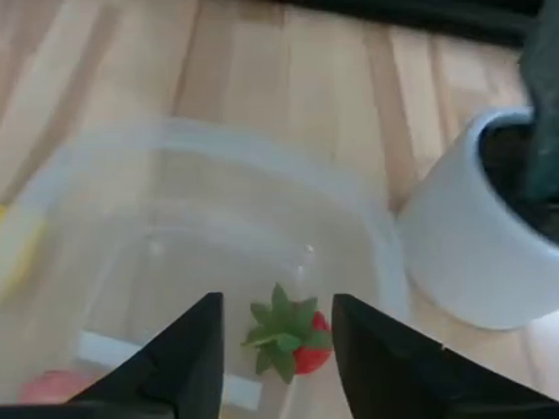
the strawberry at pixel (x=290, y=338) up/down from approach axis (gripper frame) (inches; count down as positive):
2
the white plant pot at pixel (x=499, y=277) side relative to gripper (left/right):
right
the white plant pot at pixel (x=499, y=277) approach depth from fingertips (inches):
3
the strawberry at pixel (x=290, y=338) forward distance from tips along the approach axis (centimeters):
6
